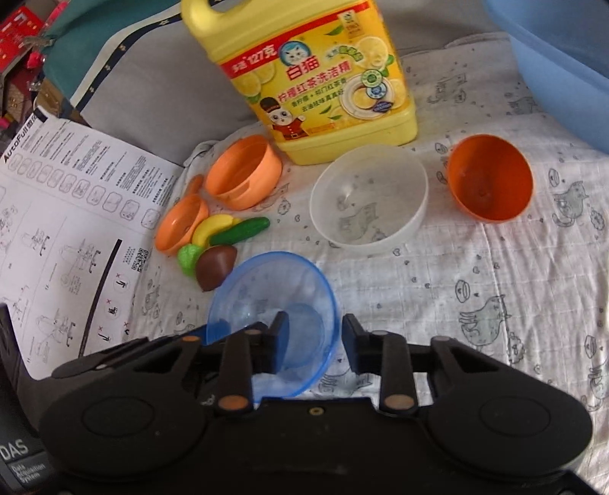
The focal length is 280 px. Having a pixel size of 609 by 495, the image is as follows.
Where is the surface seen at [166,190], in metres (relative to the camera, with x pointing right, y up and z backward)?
(-0.300, 0.122, -0.505)

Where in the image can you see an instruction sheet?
(68, 228)

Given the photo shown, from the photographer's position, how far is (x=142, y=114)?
42.6 centimetres

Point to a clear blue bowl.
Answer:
(274, 281)

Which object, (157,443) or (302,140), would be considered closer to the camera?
(157,443)

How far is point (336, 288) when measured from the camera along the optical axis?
0.215 metres

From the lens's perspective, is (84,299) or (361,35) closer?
(361,35)

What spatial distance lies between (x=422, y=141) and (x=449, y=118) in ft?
0.138

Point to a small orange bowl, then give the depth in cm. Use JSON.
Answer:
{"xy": [488, 178], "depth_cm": 17.9}

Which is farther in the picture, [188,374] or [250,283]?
[250,283]

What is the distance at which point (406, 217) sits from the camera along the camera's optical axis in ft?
0.698

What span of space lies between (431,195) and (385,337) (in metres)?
0.156

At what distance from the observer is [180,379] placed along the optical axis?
62 mm

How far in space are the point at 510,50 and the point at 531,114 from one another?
97mm

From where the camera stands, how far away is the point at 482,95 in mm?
229

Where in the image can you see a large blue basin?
(563,57)

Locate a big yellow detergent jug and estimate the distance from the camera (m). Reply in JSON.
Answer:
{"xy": [315, 76], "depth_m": 0.196}

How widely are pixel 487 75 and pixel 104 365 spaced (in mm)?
431

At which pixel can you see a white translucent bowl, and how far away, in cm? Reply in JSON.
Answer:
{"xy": [367, 201], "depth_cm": 23.8}

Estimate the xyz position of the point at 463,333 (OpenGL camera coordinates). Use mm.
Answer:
(95, -52, -159)

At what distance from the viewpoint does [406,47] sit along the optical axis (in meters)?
0.268

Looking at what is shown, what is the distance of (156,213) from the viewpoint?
47.5 centimetres

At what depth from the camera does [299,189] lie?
0.281 m
